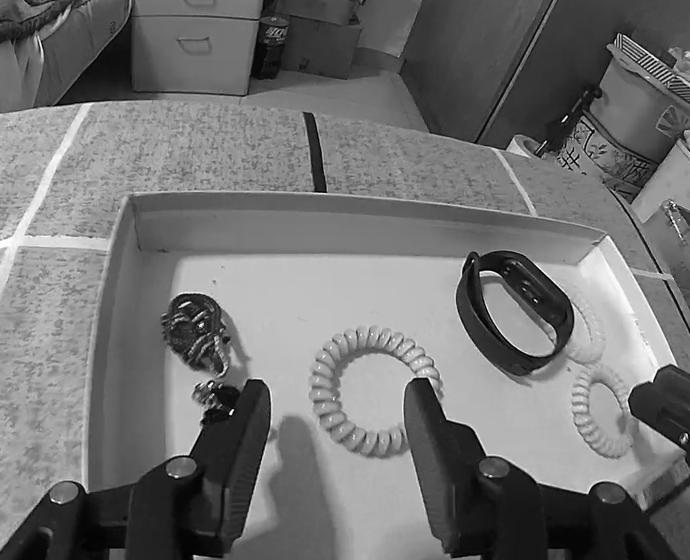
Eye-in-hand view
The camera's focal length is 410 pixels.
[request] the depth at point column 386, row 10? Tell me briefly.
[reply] 54.4 inches, roughly.
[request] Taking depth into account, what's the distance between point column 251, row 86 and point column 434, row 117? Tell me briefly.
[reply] Around 24.6 inches.
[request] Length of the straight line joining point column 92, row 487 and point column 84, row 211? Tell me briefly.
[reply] Around 5.4 inches, point to point.
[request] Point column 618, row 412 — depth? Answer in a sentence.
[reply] Point column 618, row 412 sits about 7.1 inches away.
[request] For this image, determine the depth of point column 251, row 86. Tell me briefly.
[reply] Looks like 48.5 inches.
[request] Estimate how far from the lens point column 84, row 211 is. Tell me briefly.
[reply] 6.6 inches, roughly.
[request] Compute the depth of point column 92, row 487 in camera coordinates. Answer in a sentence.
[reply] It's roughly 3.2 inches from the lens.
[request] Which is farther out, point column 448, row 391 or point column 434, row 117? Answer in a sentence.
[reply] Point column 434, row 117 is deeper.
